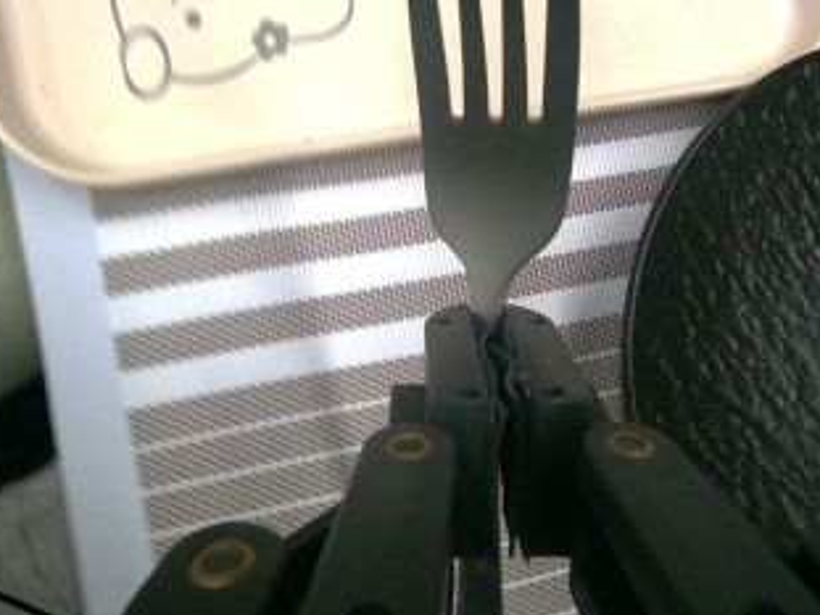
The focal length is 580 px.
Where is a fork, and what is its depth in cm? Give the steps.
Position in the image: (494, 159)
Edge pixels: (425, 163), (570, 163)
Apparent size = 570 - 425 = 145 px
Physical size: about 2.6 cm
Depth = focal length * physical size / apparent size = 580 * 2.6 / 145 = 10.4 cm
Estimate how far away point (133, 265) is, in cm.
16.8
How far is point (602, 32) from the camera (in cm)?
19.1
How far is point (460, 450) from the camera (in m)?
0.077
